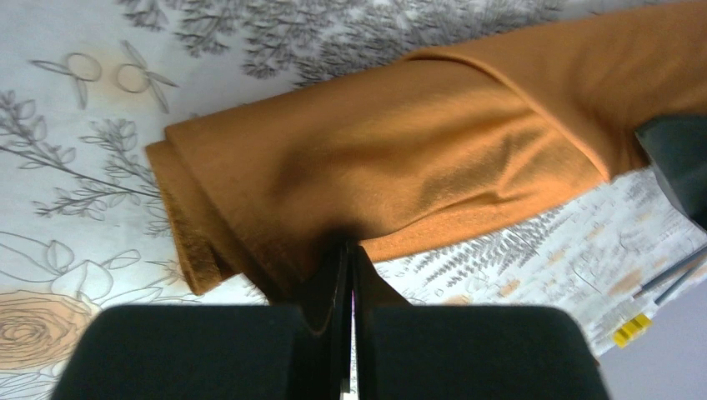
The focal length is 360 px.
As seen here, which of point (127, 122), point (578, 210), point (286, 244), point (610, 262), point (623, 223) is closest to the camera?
point (127, 122)

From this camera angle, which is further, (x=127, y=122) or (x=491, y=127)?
(x=491, y=127)

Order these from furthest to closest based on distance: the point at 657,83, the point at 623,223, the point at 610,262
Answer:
1. the point at 610,262
2. the point at 623,223
3. the point at 657,83

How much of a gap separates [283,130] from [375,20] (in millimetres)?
39

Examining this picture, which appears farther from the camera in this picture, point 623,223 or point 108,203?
point 623,223

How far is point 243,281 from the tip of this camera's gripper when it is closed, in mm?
44

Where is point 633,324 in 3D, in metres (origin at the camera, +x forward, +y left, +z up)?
(0.574, -0.450, -0.195)

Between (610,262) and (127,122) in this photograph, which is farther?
(610,262)

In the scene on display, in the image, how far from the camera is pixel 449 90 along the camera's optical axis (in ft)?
0.348

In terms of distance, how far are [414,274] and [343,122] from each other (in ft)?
0.374

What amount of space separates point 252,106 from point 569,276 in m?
0.311

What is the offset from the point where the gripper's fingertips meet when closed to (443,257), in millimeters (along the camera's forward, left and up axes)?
(44, -50, -10)

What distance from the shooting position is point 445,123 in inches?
4.37

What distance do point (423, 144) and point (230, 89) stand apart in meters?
0.059

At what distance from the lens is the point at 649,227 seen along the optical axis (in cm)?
31.6

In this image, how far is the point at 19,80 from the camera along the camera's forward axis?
7.4 cm

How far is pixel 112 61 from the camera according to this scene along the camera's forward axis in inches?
3.09

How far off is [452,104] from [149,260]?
107mm

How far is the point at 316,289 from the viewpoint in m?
0.094

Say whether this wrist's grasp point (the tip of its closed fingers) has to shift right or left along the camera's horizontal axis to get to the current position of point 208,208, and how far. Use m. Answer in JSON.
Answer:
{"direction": "left", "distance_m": 0.040}

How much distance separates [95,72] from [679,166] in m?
0.252

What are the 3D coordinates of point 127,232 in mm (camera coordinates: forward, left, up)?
(106, 68, -8)

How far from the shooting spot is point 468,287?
23.1 cm

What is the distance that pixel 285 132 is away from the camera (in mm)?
99

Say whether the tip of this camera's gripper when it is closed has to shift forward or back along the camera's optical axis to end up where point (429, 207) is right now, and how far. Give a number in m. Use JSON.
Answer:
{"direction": "back", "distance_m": 0.018}

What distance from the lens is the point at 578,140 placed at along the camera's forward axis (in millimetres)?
138

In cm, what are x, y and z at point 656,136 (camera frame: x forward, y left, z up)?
(17.8, -15.1, 3.4)
